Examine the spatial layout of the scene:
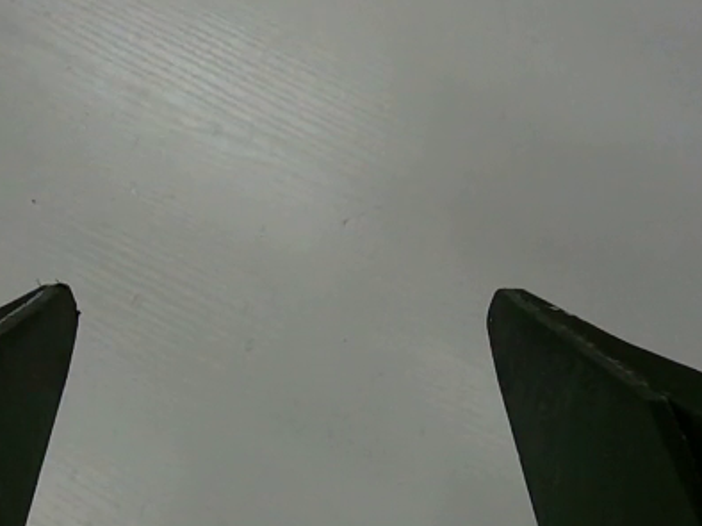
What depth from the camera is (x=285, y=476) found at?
29.8 cm

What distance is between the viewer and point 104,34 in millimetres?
312

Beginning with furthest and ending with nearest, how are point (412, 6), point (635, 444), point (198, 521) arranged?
point (412, 6), point (198, 521), point (635, 444)

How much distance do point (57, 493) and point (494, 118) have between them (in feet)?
0.815

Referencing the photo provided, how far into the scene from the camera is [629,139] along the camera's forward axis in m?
0.315

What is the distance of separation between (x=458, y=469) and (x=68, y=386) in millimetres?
168

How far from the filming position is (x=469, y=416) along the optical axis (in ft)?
0.993

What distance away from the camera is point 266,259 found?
306mm

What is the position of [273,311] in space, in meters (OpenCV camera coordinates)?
(-0.034, 0.020, 0.304)

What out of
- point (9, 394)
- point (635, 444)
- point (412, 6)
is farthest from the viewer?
point (412, 6)

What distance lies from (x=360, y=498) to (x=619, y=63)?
0.219m

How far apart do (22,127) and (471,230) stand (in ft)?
0.685

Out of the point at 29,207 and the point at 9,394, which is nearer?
the point at 9,394

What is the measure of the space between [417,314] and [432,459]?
59mm

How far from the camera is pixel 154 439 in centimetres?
29.8

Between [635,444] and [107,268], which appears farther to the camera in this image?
[107,268]

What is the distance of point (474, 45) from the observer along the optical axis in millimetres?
317

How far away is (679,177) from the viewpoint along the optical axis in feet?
1.030

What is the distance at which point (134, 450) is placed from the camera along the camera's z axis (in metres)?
0.297

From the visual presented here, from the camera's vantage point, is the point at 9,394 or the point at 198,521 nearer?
the point at 9,394

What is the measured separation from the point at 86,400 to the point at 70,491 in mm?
38

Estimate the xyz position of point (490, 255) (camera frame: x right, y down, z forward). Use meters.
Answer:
(0.059, -0.004, 0.309)

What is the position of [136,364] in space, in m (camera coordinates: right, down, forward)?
(-0.093, 0.044, 0.300)
